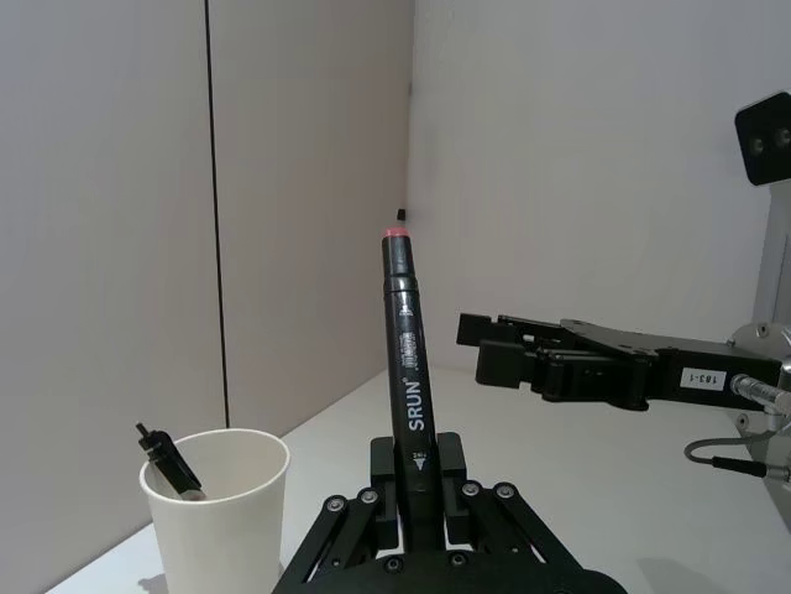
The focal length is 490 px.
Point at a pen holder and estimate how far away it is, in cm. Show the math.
Pixel: (223, 507)
Opposite edges: (150, 510), (282, 510)
Size in pixels = 282 - 150 = 132 px
Real size ~ 7.4 cm
Distance = focal length * real size / size in pixels = 490 * 7.4 / 132 = 27.5 cm
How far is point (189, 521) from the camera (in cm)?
26.2
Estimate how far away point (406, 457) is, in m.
0.15
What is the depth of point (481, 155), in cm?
76.1
